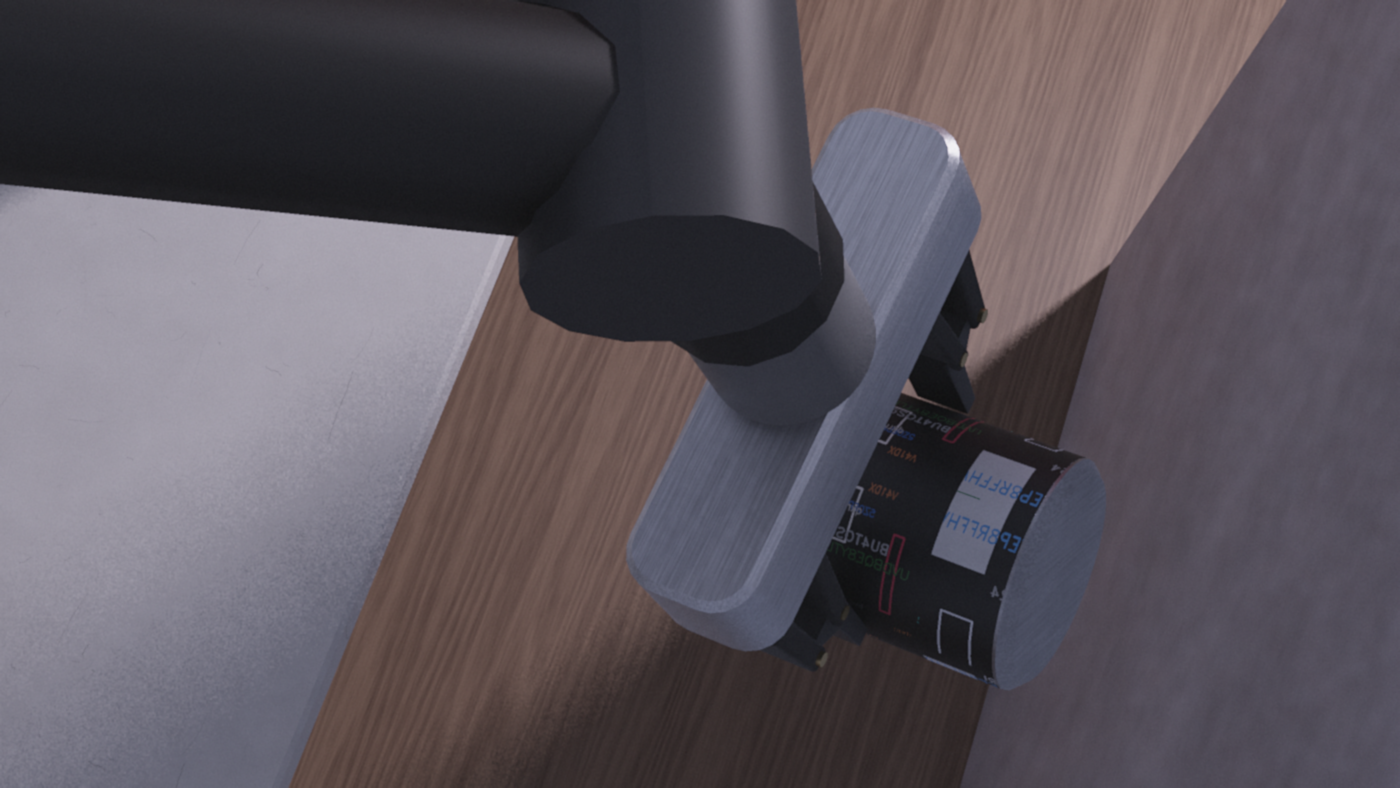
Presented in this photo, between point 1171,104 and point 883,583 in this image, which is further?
point 1171,104

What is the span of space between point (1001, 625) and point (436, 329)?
278 mm

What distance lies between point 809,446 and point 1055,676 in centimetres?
74.9

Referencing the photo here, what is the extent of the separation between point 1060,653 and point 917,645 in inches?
25.18

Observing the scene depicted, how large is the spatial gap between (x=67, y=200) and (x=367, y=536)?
17.1 centimetres

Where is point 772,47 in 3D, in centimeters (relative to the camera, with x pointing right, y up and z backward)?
(1.5, 7.3, -50.1)

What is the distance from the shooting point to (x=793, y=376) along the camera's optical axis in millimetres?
582

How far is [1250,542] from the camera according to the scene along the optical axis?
989mm

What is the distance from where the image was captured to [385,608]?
151.1 cm

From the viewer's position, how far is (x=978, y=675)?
0.71 meters

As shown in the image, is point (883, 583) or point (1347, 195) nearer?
point (883, 583)

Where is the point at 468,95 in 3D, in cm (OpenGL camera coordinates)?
(-4.6, 6.0, -47.3)

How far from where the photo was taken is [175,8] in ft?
1.48

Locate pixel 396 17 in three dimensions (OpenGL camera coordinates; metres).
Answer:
(-0.060, 0.075, -0.471)

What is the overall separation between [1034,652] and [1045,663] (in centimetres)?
1.7

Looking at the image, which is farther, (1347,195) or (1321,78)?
(1321,78)

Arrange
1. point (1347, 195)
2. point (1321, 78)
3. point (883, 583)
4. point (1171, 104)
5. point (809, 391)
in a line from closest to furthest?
point (809, 391)
point (883, 583)
point (1347, 195)
point (1321, 78)
point (1171, 104)

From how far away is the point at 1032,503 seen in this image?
2.253 ft

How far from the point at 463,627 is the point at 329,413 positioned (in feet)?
2.20

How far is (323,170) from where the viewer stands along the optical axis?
0.47m

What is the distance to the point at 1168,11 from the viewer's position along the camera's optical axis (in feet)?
5.78

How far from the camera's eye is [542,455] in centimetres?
156.4

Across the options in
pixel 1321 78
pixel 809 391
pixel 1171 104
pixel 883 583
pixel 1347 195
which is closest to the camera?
pixel 809 391
